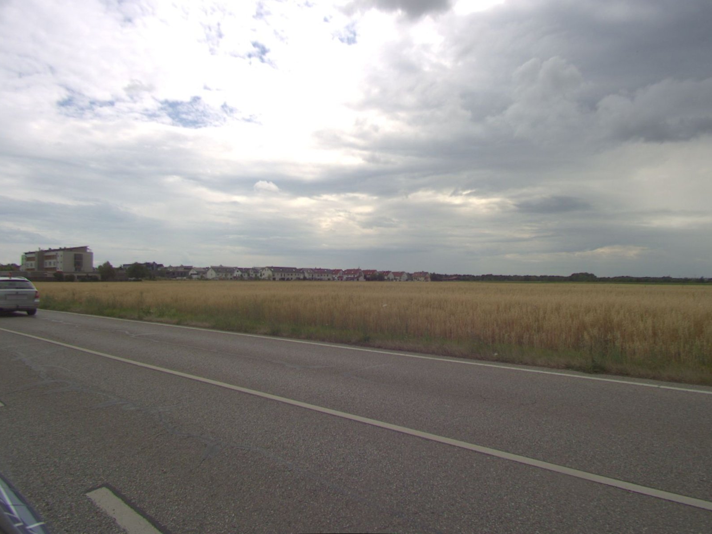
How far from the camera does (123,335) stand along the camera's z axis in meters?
11.4

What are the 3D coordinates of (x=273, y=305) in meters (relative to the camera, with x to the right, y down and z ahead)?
(-2.64, 1.19, 14.29)

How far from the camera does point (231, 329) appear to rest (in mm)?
12538

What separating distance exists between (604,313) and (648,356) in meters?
1.71

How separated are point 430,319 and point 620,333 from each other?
151 inches

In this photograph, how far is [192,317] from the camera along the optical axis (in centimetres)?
1567

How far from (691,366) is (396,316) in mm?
5863

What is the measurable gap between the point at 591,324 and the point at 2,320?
62.3 feet

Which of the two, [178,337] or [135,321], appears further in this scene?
[135,321]

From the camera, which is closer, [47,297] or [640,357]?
[640,357]

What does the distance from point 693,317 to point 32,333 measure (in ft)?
49.4

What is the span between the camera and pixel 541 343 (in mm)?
8779

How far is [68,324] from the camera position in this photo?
48.4ft

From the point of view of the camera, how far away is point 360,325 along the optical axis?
9.89 metres

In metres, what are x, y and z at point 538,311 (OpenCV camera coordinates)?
(4.06, 0.96, 9.95)

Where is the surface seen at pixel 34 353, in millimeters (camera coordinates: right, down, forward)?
(-6259, 1629, 8567)

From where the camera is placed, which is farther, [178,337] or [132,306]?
[132,306]

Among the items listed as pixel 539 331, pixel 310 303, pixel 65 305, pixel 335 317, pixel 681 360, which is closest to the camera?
pixel 681 360

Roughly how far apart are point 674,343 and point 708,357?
2.17 ft

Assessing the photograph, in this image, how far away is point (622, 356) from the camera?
7162mm

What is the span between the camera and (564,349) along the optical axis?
8523 millimetres

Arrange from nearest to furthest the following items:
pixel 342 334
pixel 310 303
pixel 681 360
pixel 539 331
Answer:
pixel 681 360 → pixel 539 331 → pixel 342 334 → pixel 310 303

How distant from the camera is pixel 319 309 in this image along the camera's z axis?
1279 centimetres
